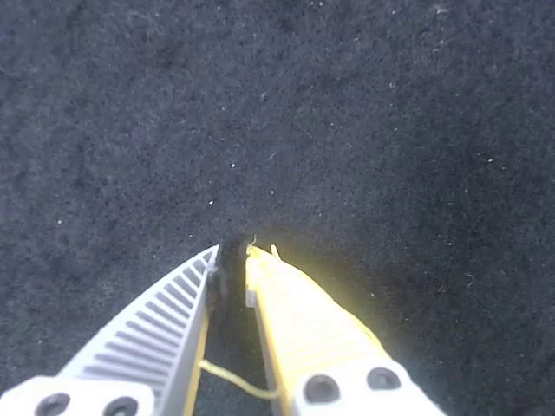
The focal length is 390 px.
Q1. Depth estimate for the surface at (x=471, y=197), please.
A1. Close to 0.131 m.

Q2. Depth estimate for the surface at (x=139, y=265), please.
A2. Close to 0.124 m.

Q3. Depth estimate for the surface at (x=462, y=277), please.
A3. Close to 0.133 m.

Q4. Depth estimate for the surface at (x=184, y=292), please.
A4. Close to 0.100 m.

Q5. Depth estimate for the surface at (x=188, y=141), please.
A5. Close to 0.122 m.

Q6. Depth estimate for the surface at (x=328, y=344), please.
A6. Close to 0.083 m.

